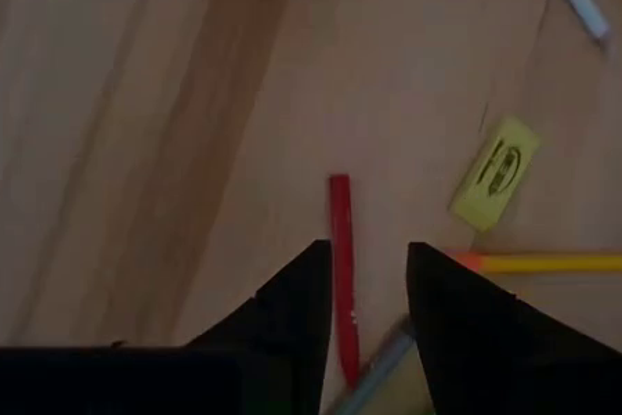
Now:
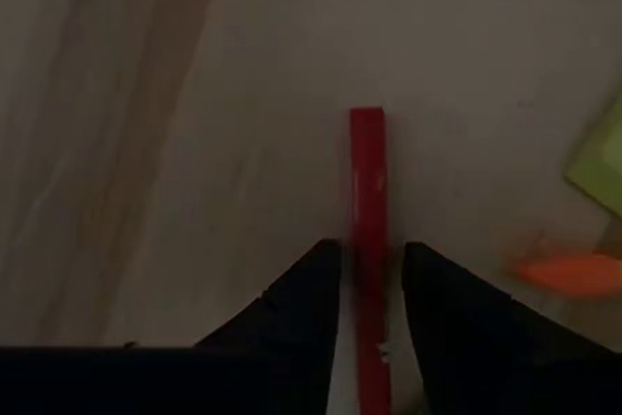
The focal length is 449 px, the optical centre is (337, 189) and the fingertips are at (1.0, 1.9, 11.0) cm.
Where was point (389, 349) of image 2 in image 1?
[356, 313]
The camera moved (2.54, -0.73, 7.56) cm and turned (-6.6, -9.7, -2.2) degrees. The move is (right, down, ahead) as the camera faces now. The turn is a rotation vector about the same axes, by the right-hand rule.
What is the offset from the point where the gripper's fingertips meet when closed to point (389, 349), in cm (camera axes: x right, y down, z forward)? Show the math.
Same point in image 1: (356, 313)
Lens distortion: small
Without the rotation = (356, 313) rotated by (6.6, 9.7, 2.2) degrees = (428, 263)
Parallax in y = 263 - 349 = -86 px
Pixels from centre = 263 - 189 = 74 px
Depth = (focal length * move down - pixels from centre * move ahead) / parallax = (449 * (-0.73) - 74 * 7.56) / (-86) = (-327.77 - 559.44) / (-86) = -887.21 / (-86) = 10.3 cm
Right of the camera = (x - centre x) * depth / focal length = (389 - 337) * 10.3 / 449 = 1.2 cm
Down from the camera = (y - centre y) * depth / focal length = (349 - 189) * 10.3 / 449 = 3.7 cm
From the fingertips = (right, down, depth) - fingertips = (1.2, 3.7, 10.3) - (1.0, 1.9, 11.0) = (0.2, 1.8, -0.7) cm
Would closing now pinch that exact spot? maybe
